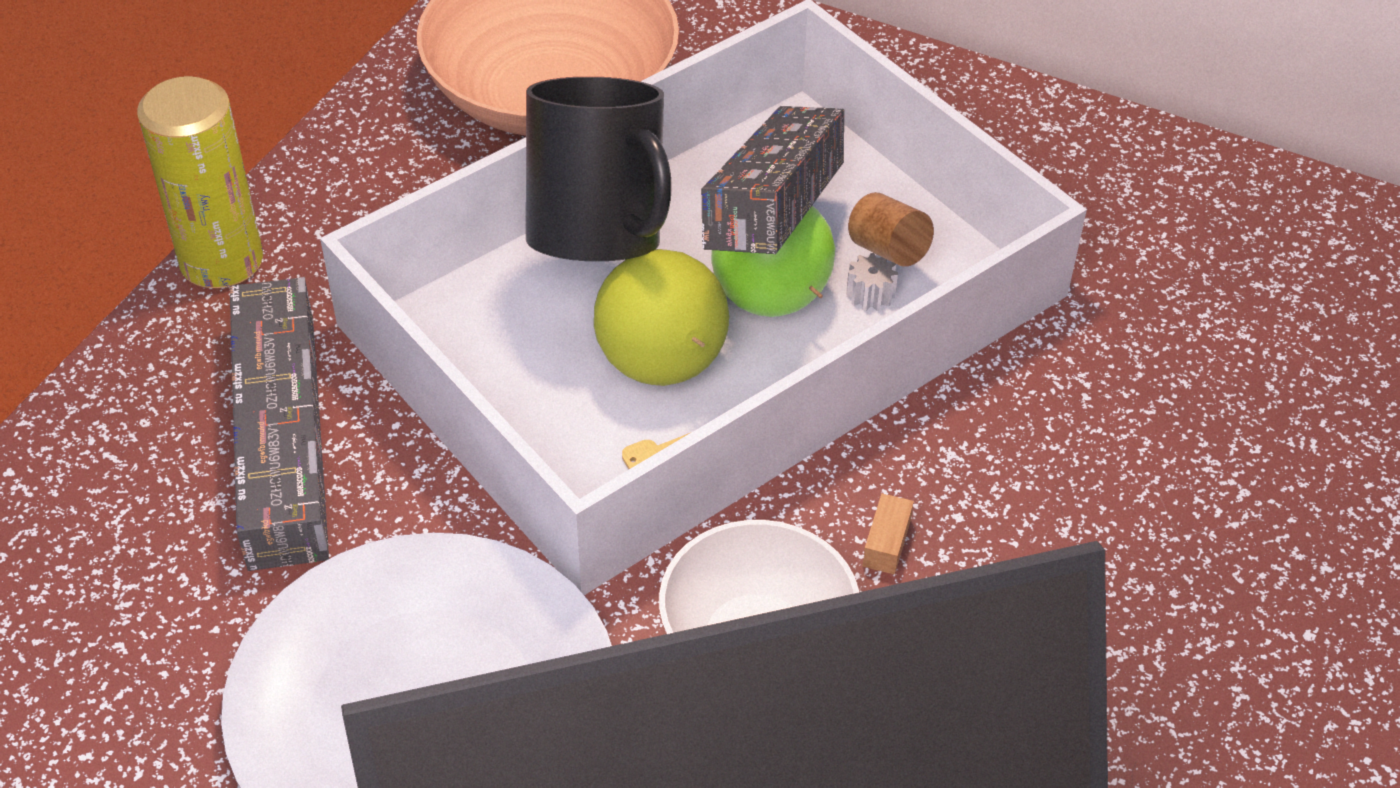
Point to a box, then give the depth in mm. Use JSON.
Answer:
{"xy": [772, 180], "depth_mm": 1057}

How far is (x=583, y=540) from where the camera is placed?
1.019m

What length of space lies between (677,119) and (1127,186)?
305mm

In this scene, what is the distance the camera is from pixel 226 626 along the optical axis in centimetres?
103.9

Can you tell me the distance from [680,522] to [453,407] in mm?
144

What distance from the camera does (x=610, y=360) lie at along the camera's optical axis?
1.127 m

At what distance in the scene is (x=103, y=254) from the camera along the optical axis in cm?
239.1

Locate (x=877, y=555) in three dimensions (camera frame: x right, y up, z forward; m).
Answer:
(0.099, -0.090, 1.059)

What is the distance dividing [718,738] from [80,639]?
1.319 ft

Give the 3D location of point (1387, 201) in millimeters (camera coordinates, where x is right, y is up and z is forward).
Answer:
(459, 128, 1272)

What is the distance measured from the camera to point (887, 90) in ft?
4.108

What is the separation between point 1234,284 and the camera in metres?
1.220

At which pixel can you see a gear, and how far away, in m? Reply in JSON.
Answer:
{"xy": [871, 282], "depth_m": 1.184}

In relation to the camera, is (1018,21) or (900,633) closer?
(900,633)

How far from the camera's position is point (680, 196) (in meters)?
1.264

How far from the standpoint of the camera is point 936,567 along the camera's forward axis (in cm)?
107.0

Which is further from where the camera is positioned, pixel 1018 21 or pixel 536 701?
pixel 1018 21

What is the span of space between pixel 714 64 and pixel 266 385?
36.9 cm

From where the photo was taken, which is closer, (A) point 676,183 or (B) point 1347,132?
(A) point 676,183
